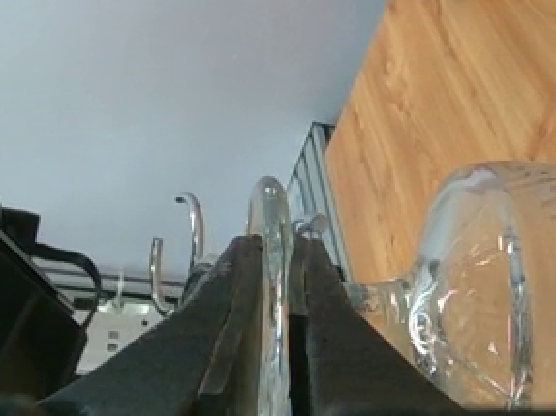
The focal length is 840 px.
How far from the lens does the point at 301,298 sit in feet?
0.356

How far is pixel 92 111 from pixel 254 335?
2.838ft

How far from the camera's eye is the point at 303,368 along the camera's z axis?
0.087 meters

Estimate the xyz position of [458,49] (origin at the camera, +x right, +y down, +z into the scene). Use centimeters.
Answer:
(14.1, -12.5, 63.8)

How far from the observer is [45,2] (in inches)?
32.78

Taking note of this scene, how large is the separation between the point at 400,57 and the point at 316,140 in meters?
0.227

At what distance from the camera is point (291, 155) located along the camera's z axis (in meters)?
1.009

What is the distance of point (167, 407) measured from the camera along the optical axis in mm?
75

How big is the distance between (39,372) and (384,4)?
0.680 meters

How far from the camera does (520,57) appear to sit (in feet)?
1.792

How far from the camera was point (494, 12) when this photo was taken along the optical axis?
1.933ft

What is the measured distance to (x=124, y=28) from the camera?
863mm

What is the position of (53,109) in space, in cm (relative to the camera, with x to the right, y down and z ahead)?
(-24.6, -11.0, 92.4)

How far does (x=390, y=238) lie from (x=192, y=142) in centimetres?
33.9

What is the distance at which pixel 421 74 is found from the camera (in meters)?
0.704

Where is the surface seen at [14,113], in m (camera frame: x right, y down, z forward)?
(-0.288, -0.106, 0.922)
